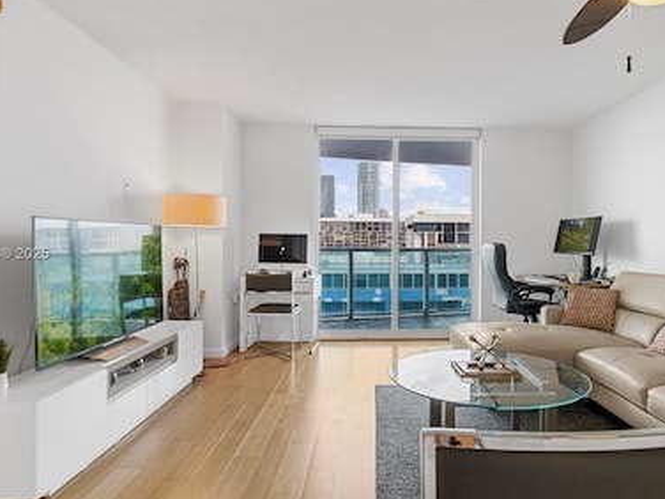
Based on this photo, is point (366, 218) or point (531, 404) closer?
point (531, 404)

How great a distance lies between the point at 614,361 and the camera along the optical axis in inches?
115

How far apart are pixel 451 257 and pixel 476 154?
1.28 meters

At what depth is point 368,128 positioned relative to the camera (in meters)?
5.81

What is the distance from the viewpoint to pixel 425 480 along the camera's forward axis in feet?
2.51

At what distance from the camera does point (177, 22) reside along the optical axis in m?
3.23

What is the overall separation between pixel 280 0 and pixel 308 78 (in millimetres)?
1322

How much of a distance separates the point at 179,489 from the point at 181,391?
1.63 m

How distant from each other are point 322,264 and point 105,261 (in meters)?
3.22

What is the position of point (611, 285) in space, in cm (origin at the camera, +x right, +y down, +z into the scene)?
(250, 32, 425)

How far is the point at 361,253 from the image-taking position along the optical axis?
20.3 feet

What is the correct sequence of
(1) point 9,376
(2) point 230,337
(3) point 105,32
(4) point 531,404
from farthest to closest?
(2) point 230,337, (3) point 105,32, (1) point 9,376, (4) point 531,404

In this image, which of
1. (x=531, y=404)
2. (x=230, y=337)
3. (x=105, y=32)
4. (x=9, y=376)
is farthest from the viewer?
(x=230, y=337)

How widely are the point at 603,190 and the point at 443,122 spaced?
6.11ft

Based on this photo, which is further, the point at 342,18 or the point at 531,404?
the point at 342,18

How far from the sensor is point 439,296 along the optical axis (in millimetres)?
6202

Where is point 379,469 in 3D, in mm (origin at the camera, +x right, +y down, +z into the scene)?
(249, 1123, 2547)

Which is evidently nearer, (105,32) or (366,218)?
(105,32)

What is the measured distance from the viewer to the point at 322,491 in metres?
2.37

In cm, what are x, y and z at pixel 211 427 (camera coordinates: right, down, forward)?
(-74, 111, 325)

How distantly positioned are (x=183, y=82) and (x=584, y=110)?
3850 mm

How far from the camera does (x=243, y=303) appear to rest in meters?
5.40

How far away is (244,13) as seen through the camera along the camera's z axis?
3042 mm
